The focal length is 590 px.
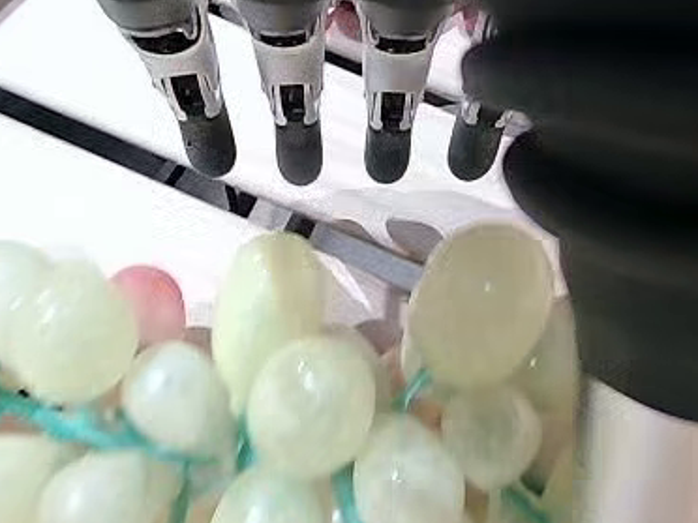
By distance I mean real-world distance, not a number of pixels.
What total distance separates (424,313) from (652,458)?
0.058m

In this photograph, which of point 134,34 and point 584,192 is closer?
point 584,192

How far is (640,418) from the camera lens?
0.064m

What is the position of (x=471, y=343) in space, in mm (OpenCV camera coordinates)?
(24, 17, 116)

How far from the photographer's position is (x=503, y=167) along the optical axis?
6.7 centimetres

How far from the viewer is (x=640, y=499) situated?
0.070 metres

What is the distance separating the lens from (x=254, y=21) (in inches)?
4.71

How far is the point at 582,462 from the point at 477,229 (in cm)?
5.5

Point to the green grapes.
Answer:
(278, 460)

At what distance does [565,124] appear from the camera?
0.054 metres

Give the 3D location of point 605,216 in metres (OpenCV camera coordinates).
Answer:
(0.024, -0.004, 0.055)

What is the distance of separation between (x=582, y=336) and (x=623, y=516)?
26 millimetres

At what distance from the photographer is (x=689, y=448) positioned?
63mm

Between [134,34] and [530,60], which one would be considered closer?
[530,60]

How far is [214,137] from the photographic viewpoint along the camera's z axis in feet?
0.490

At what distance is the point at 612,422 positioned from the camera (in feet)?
0.219

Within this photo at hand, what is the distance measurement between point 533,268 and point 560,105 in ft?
0.219
